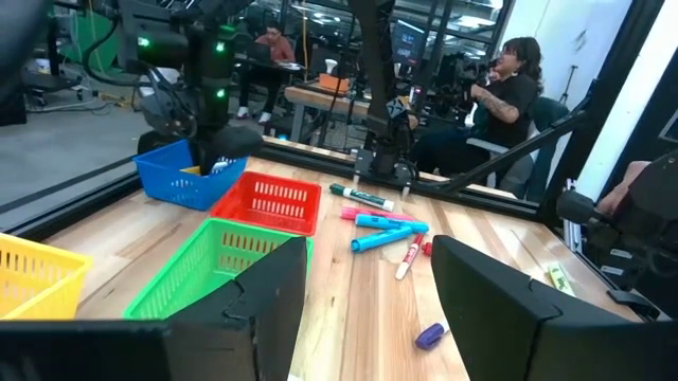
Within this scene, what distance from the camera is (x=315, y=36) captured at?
12.465 feet

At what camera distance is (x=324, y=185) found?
0.67 meters

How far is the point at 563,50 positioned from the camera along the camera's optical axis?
341.2cm

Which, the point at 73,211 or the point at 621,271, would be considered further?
the point at 621,271

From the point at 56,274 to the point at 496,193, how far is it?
0.79 meters

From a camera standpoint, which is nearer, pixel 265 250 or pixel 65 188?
pixel 265 250

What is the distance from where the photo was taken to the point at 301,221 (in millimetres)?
508

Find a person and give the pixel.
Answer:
(509,90)

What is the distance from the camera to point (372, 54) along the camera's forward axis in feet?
1.94

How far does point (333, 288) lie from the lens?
15.18 inches

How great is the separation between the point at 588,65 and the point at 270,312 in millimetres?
4351

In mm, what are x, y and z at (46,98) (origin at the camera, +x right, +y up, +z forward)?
(-2940, 947, 3382)

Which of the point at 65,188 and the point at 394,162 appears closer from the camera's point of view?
the point at 394,162

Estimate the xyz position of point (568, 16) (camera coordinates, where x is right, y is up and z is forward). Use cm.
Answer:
(222.5, 174.1, 332.4)

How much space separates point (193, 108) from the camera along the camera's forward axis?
43.2cm

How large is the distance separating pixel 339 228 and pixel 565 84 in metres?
3.94

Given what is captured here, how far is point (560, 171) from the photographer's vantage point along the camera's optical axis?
0.69 metres

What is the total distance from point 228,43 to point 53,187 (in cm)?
228.4
